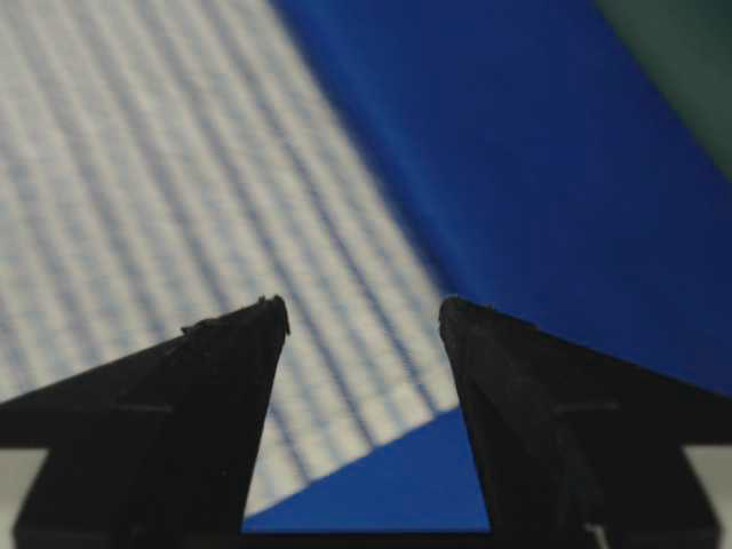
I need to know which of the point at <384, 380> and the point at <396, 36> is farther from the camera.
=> the point at <396, 36>
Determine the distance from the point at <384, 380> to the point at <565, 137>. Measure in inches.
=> about 5.5 inches
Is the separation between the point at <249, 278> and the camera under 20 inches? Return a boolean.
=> true
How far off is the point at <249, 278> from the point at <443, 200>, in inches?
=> about 3.6 inches
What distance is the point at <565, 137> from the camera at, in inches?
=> about 13.4 inches
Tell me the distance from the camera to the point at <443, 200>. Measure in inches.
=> about 13.0 inches
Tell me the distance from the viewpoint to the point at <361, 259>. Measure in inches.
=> about 12.6 inches
